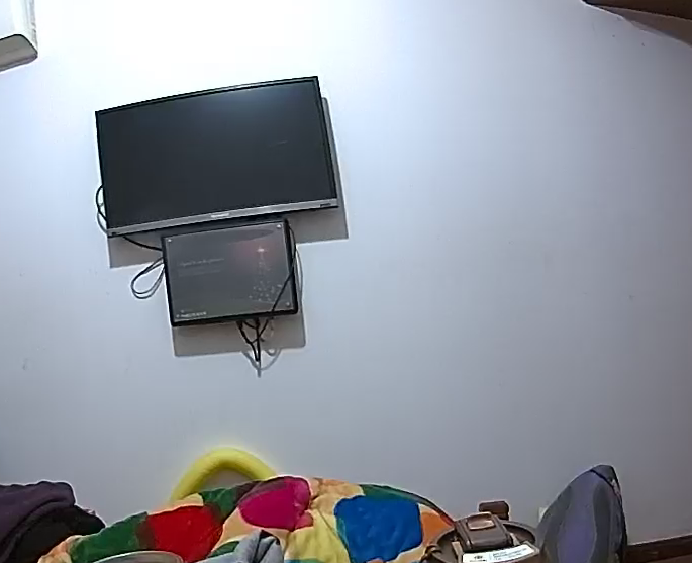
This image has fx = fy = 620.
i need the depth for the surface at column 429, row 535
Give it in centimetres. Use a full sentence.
Seen from the camera, the surface at column 429, row 535 lies at a depth of 96.6 cm.
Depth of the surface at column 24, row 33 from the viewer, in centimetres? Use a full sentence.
From where the picture was taken, the surface at column 24, row 33 is about 190.7 cm away.
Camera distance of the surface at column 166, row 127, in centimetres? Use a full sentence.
Relative to the camera, the surface at column 166, row 127 sits at a depth of 194.6 cm.
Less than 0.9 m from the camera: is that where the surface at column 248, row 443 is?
no
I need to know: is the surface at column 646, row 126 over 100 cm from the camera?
yes
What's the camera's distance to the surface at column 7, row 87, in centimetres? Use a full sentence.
Seen from the camera, the surface at column 7, row 87 lies at a depth of 199.1 cm.
